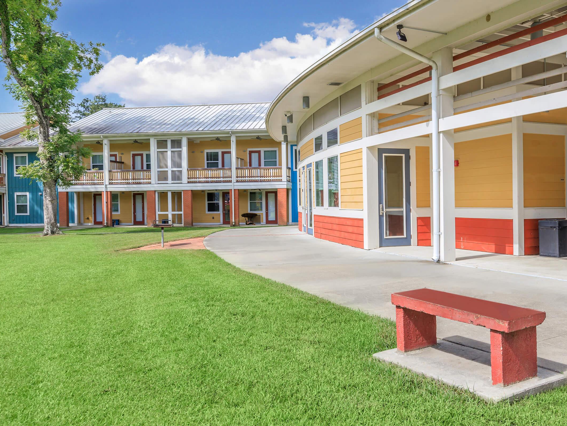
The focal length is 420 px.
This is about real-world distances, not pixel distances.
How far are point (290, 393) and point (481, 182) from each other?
8658 millimetres

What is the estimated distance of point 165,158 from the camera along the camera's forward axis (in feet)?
87.8

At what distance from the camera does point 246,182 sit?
2565 centimetres

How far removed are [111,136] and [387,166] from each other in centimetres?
2082

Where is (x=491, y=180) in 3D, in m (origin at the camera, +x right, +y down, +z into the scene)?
(4.79, -0.74, 9.76)

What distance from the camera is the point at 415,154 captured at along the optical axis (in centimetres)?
1098

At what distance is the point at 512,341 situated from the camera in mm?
2889

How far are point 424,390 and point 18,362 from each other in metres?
3.31

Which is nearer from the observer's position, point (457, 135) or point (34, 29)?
point (457, 135)

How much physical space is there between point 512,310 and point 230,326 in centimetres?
268

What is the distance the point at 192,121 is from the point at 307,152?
14063mm

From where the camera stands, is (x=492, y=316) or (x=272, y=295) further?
(x=272, y=295)

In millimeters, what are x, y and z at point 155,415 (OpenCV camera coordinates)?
(-811, 1277, 2665)

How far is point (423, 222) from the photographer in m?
11.2

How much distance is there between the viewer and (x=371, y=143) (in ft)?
34.0

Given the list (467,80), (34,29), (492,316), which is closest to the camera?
(492,316)

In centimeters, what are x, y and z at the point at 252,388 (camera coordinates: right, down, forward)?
(-22, 125, 300)

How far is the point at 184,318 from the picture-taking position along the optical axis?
4796 mm

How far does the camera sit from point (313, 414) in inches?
104

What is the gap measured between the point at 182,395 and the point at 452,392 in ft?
6.07

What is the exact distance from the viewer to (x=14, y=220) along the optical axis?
96.3 ft

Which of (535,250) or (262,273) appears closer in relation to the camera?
(262,273)

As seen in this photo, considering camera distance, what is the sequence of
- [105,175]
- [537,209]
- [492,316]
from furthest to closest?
[105,175]
[537,209]
[492,316]
